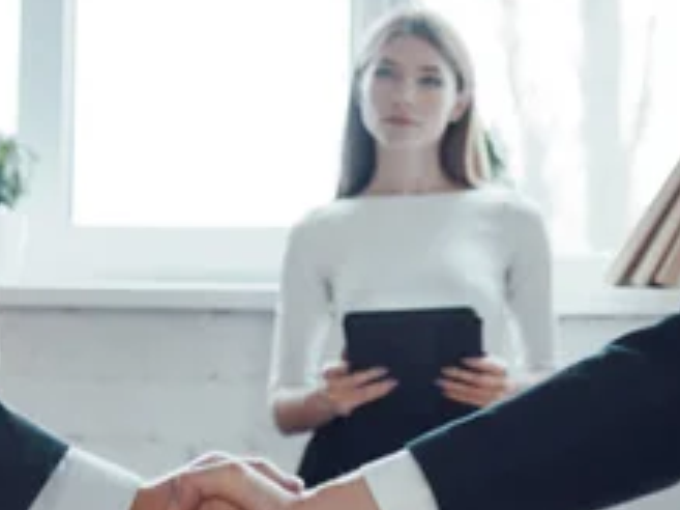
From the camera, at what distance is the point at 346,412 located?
11.6 ft

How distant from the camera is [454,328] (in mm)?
3415

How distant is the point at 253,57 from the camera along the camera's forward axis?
4547 mm

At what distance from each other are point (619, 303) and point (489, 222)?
0.36 metres

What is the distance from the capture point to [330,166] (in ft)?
14.7

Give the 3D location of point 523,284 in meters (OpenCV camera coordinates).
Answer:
(0.31, 0.05, 3.73)

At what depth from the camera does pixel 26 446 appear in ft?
6.31

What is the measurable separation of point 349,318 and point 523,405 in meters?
1.40

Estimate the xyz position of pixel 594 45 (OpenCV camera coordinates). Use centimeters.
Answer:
(50, -41, 428)

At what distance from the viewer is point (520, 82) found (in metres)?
4.32

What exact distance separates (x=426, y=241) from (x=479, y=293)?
0.13 metres

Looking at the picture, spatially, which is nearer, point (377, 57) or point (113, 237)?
point (377, 57)

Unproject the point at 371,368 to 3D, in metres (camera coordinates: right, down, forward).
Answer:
(0.05, 0.18, 3.47)

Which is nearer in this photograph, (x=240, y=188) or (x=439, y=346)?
(x=439, y=346)

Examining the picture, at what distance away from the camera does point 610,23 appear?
4.27m

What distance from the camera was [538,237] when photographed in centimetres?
374

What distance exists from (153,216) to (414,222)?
40.4 inches

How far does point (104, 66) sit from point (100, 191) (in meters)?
0.27

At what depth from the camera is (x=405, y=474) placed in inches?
81.9

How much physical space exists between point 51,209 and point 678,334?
280 cm
